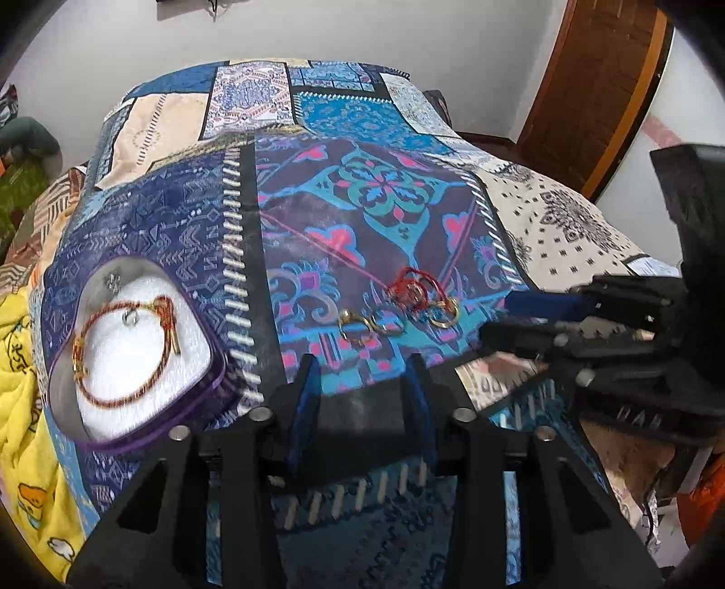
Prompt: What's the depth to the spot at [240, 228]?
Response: 16.7 cm

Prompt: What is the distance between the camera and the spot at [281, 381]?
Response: 12.3 cm

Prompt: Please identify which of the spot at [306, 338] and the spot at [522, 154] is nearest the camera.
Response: the spot at [306, 338]

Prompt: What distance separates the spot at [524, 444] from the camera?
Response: 6.4 cm

